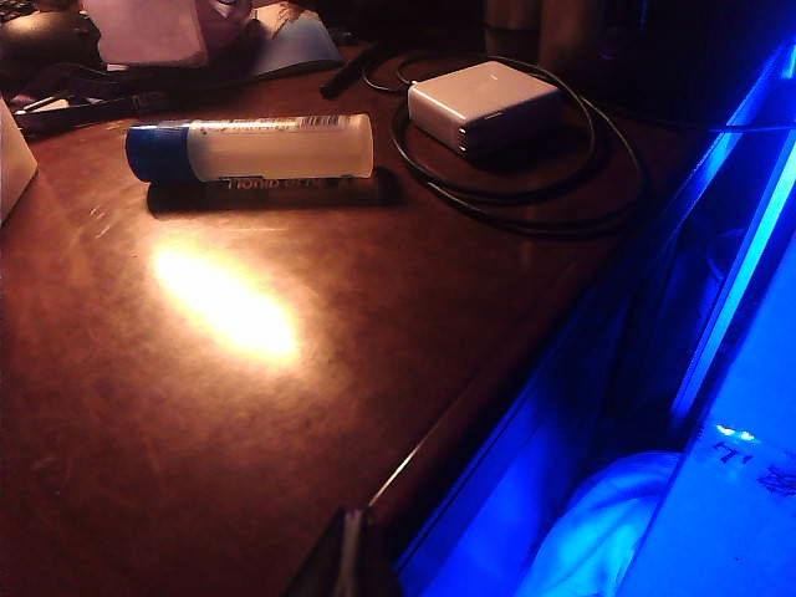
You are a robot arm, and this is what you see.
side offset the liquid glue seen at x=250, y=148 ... left 9.1 cm
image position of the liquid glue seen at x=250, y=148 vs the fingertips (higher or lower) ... higher
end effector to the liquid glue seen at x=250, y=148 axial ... 27.7 cm
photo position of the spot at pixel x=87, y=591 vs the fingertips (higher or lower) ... lower
